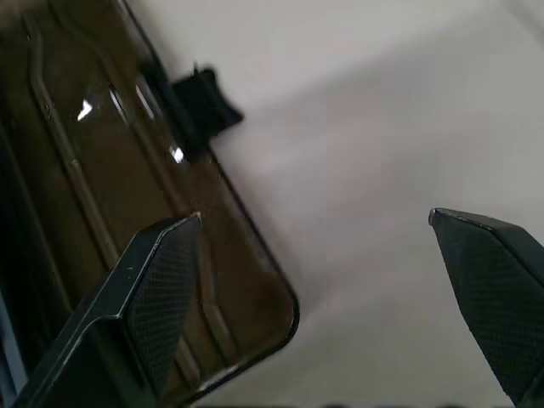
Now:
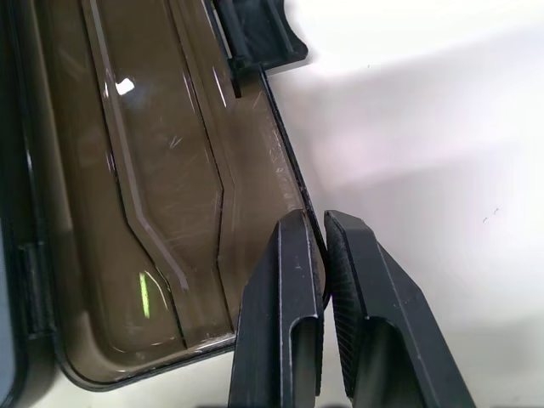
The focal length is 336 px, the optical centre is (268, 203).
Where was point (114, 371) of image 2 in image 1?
out of view
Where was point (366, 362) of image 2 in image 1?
on the gripper
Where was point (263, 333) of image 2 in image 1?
on the gripper
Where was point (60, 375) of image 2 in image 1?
out of view
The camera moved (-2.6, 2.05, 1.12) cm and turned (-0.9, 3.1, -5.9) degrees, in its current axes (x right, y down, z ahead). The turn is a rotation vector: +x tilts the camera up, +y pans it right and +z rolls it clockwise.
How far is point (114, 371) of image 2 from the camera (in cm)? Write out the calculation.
Same point in image 1: out of view, so can't triangulate
Depth ~ 9.6 cm
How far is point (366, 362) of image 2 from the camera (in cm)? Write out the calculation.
Same point in image 1: it moves with the camera, so can't triangulate
Depth ~ 6.3 cm
